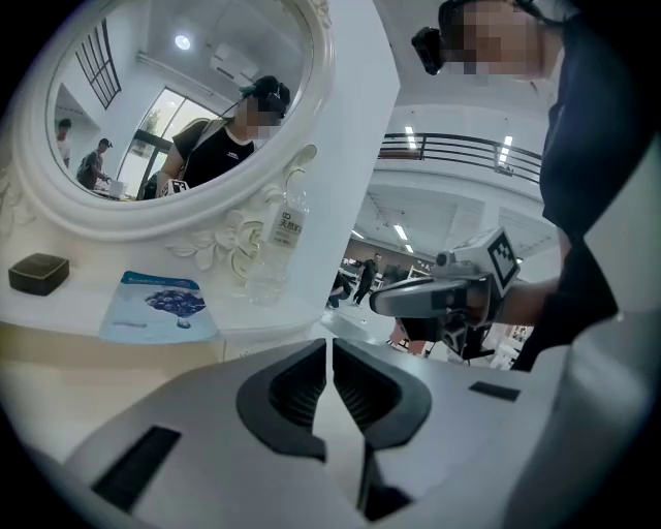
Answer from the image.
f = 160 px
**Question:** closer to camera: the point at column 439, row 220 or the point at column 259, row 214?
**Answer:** the point at column 259, row 214

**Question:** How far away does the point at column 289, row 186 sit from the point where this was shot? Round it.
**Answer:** approximately 0.3 m

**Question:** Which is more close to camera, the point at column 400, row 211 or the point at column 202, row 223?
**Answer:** the point at column 202, row 223

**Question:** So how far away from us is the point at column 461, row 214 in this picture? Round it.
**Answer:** approximately 2.3 m

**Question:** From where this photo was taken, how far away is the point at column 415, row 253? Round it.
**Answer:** approximately 4.7 m

